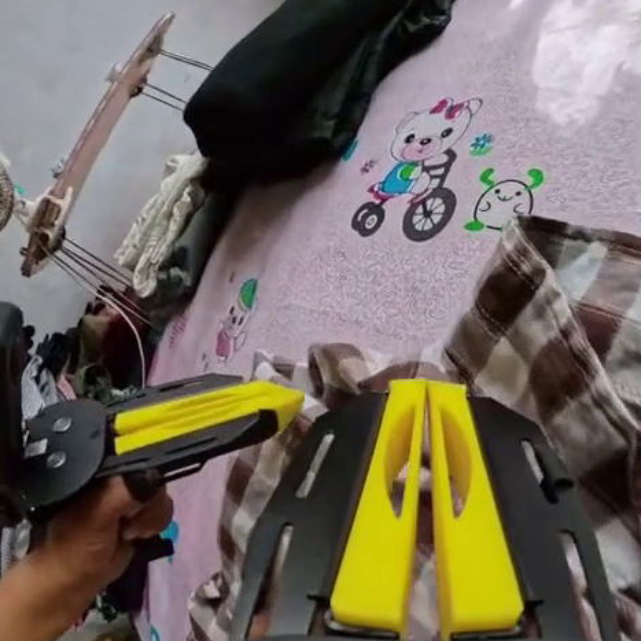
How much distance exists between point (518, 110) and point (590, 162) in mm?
101

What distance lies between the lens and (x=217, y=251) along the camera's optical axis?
2.425 feet

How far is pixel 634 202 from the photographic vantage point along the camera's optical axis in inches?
6.67

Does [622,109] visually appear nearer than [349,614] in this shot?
No

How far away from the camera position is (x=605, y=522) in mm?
110

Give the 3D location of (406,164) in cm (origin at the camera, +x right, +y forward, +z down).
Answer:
(7.9, 36.0, -15.7)

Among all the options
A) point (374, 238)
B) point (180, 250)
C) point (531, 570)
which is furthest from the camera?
point (180, 250)

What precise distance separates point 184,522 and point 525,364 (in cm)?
51.3

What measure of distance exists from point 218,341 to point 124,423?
393 mm

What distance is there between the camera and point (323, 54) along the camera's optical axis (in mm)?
445

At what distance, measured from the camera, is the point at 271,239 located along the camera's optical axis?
546mm

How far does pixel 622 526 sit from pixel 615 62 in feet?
1.097

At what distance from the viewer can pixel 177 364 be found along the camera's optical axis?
2.302 ft

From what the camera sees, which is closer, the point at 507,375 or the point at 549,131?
the point at 507,375

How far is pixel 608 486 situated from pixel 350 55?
0.554m

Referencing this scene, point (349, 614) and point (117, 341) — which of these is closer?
point (349, 614)

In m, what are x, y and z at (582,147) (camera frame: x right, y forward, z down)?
(0.171, 0.211, -0.128)

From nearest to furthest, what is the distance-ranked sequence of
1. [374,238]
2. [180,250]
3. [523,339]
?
[523,339]
[374,238]
[180,250]

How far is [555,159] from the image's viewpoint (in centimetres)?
22.6

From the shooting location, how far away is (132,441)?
17.0 cm

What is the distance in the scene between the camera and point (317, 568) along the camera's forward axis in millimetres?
60

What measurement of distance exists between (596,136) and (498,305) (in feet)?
0.527

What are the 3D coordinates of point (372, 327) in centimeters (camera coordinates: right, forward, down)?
(4.2, 31.1, 0.5)
